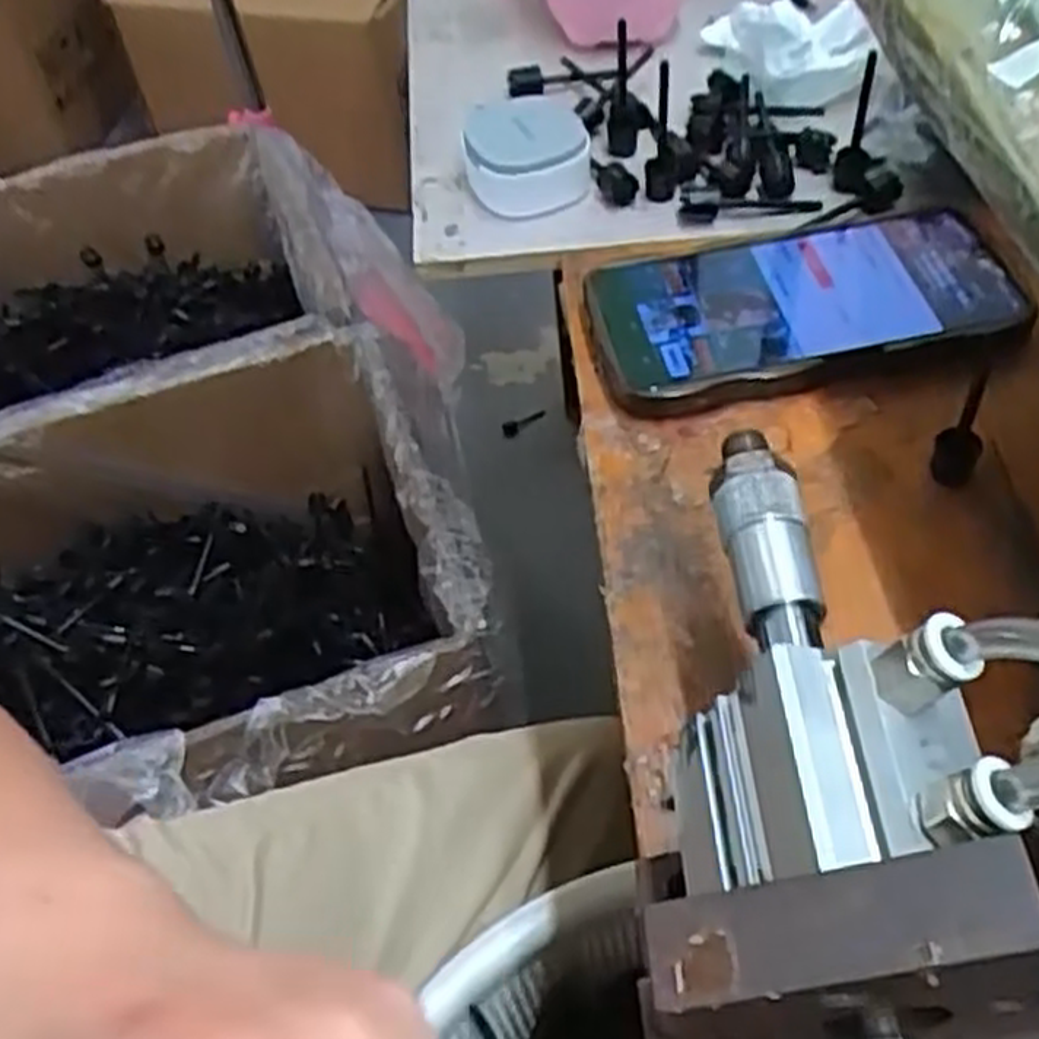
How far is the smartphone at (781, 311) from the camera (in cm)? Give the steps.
Edge pixels: (592, 348), (1013, 274)
Real size across the line of sight ≈ 16.9 cm
Size in pixels = √((1013 - 592)² + (348 - 274)²) = 427 px
Focal length ≈ 1070 px
Depth = focal length · real size / size in pixels = 1070 · 16.9 / 427 = 42.3 cm
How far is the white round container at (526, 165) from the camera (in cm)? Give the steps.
Edge pixels: (463, 157), (591, 157)
Real size across the line of sight ≈ 5.8 cm
Size in pixels = 591 - 463 = 128 px
Depth = focal length · real size / size in pixels = 1070 · 5.8 / 128 = 48.5 cm
